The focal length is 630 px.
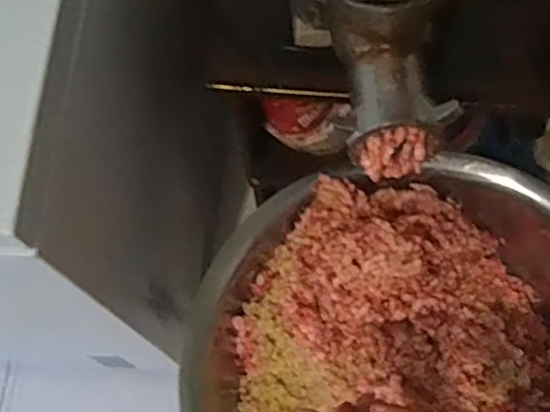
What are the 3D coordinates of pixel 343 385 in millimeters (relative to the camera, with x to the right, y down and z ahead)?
(90, 238, 801)

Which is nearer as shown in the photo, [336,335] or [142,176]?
[336,335]

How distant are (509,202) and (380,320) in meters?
0.297

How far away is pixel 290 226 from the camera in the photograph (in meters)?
0.878

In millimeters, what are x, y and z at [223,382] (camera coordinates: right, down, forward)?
(-72, 249, 869)

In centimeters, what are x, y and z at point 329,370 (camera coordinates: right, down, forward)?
(7.0, 21.4, 79.0)

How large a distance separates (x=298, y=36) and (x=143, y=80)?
1.906 ft

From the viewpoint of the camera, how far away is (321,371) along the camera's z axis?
0.787 meters

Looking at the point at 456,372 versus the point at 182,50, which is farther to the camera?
the point at 182,50

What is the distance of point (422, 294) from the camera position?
799 mm

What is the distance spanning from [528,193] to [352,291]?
0.905ft

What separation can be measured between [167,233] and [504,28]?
2.533 ft

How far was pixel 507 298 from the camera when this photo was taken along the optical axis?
871 mm

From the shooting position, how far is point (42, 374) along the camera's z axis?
1.332 m

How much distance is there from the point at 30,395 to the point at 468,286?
37.57 inches

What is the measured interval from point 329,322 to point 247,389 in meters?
0.166

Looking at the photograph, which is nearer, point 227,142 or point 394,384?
point 394,384

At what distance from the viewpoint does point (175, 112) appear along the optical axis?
132.3cm

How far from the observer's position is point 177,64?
130.7 centimetres

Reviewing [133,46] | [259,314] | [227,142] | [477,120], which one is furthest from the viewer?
[227,142]

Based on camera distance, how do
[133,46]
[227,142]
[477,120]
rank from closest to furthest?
[477,120]
[133,46]
[227,142]

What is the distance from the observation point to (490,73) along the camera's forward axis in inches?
33.23

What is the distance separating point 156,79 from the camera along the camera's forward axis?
1.289 metres
